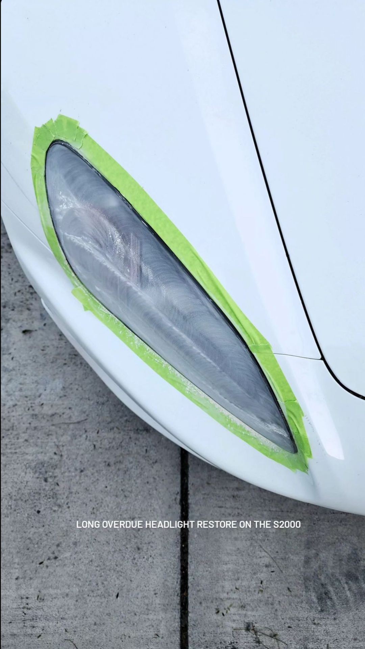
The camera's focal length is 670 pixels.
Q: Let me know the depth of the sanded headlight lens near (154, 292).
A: 39.2 in
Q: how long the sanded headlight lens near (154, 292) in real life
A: 22.1 in
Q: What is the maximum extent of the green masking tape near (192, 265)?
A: 25.4 in
